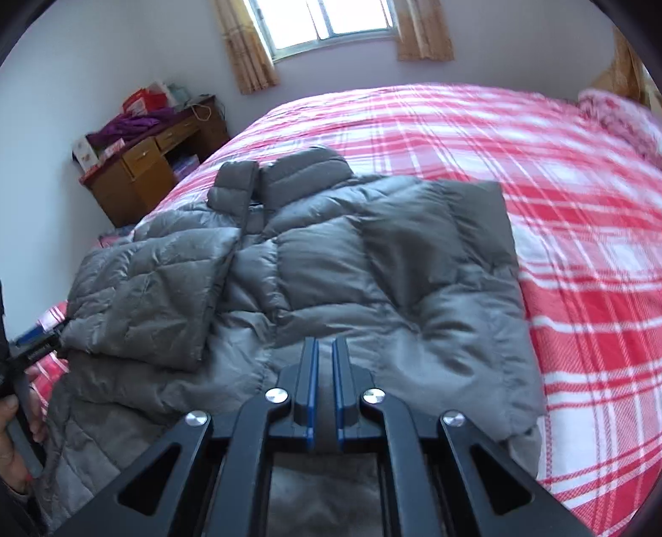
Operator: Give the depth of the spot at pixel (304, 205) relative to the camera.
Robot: approx. 25.7 cm
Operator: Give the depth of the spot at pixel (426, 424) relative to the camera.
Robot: approx. 6.4 cm
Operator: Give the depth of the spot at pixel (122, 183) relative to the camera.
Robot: approx. 111.6 cm
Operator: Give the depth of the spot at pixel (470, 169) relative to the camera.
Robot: approx. 28.6 cm
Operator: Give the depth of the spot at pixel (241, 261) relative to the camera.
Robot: approx. 19.6 cm
